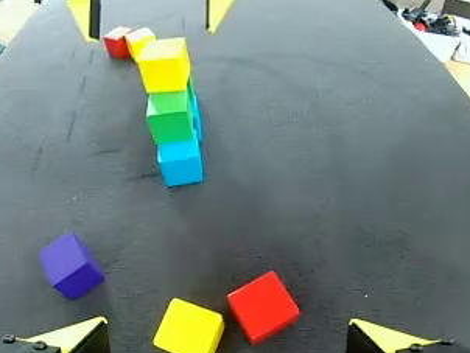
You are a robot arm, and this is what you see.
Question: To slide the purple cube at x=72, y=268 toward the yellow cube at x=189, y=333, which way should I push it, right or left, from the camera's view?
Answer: right

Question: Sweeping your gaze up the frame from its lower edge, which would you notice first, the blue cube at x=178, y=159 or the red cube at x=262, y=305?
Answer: the red cube

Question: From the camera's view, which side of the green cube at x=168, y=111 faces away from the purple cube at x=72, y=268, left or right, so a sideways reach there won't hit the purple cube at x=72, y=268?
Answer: right

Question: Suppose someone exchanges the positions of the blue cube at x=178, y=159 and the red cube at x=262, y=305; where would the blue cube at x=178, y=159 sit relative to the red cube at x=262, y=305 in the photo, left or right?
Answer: right

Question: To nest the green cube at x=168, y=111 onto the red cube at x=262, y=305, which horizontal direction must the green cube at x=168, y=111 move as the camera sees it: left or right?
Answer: right

